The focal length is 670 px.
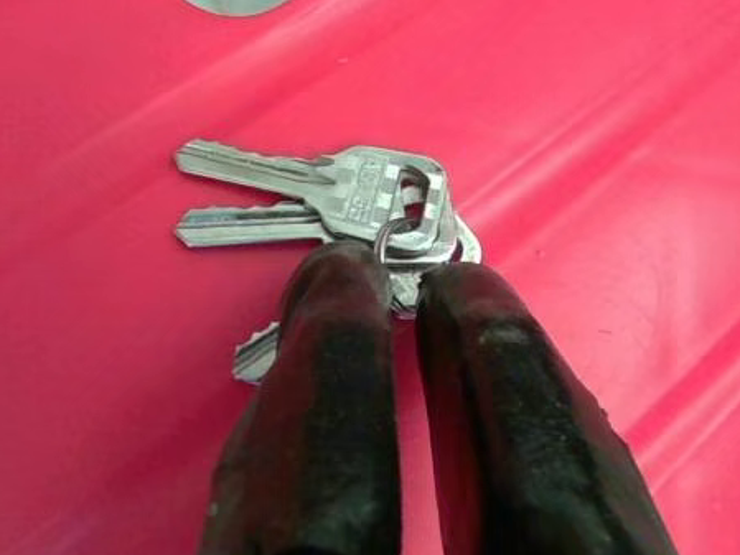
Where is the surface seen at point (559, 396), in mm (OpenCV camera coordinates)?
(18, 11, 64)

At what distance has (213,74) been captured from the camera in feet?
0.384

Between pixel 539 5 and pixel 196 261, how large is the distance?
0.085 meters

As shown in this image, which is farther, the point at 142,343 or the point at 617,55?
the point at 617,55

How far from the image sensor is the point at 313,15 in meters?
0.124

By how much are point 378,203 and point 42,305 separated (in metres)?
0.054

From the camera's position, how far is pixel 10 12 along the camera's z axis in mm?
115

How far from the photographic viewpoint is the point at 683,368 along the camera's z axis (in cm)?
11.8

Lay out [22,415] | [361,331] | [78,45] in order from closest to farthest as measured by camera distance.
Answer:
1. [361,331]
2. [22,415]
3. [78,45]

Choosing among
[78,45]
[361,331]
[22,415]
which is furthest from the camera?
[78,45]

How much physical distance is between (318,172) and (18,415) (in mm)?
58

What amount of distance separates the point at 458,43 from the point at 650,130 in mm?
41

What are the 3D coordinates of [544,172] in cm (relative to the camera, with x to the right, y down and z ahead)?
(3.2, -2.0, 12.3)

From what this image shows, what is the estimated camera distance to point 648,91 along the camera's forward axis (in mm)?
131

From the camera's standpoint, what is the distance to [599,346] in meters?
0.115

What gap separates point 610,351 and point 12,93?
0.111m

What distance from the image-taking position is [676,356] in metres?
0.118

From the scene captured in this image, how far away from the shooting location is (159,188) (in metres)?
0.109

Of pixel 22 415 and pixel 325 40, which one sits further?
pixel 325 40

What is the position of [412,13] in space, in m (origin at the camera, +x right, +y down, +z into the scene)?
(0.008, -0.051, 0.127)

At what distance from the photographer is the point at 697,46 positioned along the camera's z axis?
0.132m

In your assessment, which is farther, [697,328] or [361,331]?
[697,328]

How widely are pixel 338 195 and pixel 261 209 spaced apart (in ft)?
0.042
